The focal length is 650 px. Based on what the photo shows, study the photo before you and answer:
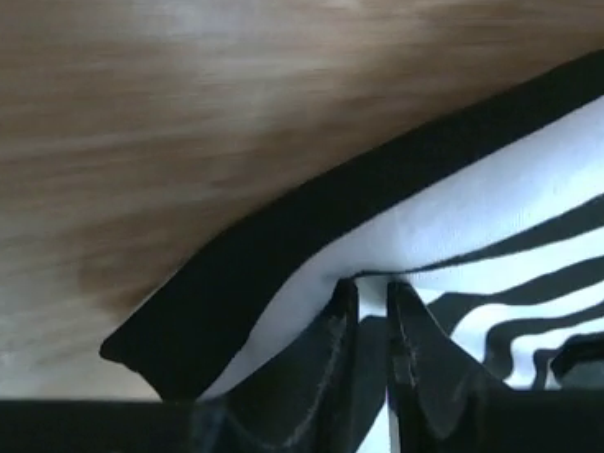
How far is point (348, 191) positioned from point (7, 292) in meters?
0.060

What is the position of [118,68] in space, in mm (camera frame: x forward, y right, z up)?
(96, -26, 23)

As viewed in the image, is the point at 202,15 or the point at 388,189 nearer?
the point at 202,15

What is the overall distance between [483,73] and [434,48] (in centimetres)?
1.8

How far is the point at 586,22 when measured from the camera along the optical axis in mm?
146

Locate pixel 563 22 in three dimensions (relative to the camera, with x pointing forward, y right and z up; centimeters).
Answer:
(14.2, 6.1, 4.8)

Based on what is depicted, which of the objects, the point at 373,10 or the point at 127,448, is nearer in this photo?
the point at 127,448

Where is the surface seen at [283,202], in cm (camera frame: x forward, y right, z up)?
(12.7, -0.3, 0.5)

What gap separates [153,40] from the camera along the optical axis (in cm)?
9.6

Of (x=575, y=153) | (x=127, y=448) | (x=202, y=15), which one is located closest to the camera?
(x=127, y=448)

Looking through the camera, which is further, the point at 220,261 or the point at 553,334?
the point at 553,334

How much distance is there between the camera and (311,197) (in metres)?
0.126

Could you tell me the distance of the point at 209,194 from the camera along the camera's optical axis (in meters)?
0.119

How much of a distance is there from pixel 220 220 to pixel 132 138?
0.086ft

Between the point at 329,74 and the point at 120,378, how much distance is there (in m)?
0.074

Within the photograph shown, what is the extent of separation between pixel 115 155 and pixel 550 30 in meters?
0.099

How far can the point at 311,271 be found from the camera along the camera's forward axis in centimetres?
12.1

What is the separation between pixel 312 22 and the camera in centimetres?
10.8

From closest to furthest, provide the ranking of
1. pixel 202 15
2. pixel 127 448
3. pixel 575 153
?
pixel 127 448 < pixel 202 15 < pixel 575 153

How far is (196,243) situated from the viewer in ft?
0.409

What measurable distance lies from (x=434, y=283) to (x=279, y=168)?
0.046 meters

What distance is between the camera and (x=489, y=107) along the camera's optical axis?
0.133m

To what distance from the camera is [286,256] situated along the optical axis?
12.1cm
